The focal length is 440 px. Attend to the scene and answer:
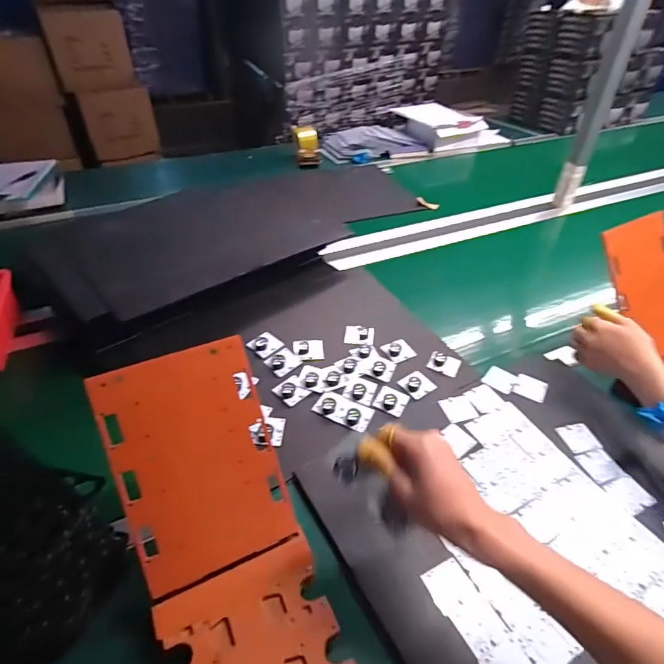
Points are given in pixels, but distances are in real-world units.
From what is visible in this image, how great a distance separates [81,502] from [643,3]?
52.00 inches

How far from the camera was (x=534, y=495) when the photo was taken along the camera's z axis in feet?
1.887

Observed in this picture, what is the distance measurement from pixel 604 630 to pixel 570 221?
1.332 m

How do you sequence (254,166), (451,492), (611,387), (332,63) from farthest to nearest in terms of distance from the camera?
(332,63)
(254,166)
(611,387)
(451,492)

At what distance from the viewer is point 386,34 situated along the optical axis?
214.2 cm

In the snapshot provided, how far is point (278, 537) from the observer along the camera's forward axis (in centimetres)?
48.8

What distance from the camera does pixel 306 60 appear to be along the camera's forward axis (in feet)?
6.814

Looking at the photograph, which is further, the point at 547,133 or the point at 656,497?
the point at 547,133

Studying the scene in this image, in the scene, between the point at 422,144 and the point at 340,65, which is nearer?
the point at 422,144

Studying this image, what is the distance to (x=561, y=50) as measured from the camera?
154.6 centimetres

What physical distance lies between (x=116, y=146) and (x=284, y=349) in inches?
79.07

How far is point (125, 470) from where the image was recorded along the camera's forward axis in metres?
0.444

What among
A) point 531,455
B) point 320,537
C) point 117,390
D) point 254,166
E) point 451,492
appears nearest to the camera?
point 451,492

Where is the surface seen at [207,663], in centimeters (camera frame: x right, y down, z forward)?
(-11.7, 31.2, 41.2)

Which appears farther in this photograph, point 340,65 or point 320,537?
point 340,65

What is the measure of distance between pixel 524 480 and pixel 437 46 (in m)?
2.346

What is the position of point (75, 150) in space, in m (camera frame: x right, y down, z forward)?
(-1.326, -0.938, 2.266)

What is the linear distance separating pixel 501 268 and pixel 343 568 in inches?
53.35

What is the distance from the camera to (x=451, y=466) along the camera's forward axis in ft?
1.275

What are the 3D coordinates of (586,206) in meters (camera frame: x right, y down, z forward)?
(0.791, -0.389, 1.362)

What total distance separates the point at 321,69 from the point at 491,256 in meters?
1.300

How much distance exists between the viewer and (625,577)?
0.503m

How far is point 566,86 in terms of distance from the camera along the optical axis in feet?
5.209
